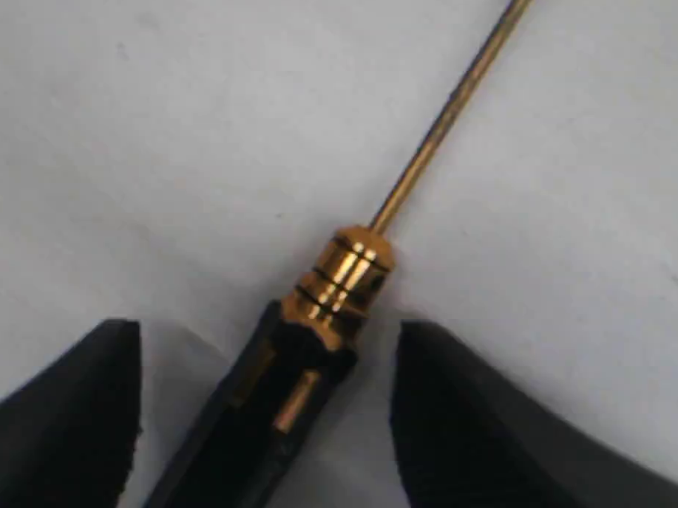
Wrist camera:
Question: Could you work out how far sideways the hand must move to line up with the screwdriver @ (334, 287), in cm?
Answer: 1.1 cm to the right

